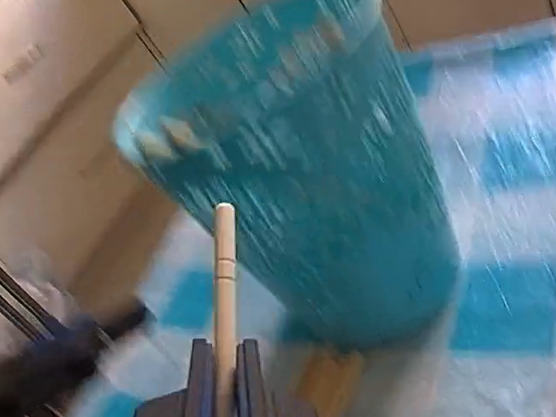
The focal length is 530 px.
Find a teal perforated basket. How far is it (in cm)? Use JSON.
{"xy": [285, 116], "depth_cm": 17.4}
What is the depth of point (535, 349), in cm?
20.7
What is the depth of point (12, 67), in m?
1.17
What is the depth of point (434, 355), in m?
0.24
